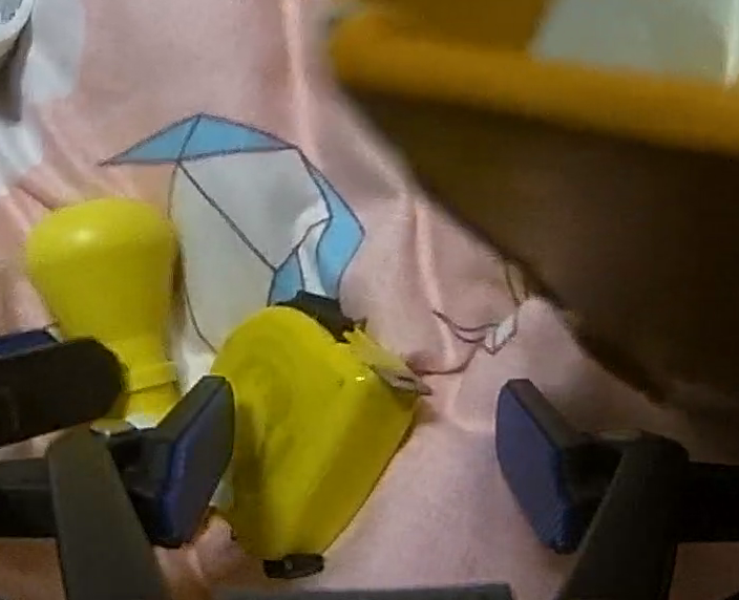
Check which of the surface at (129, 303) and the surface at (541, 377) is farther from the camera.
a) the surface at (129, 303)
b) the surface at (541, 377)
a)
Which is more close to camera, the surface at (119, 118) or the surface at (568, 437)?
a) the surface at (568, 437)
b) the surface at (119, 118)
a)
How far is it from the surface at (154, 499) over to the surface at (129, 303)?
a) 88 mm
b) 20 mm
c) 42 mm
a)
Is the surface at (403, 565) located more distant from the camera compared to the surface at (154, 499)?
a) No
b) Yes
b)
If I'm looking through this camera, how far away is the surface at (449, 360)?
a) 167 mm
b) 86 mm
a)
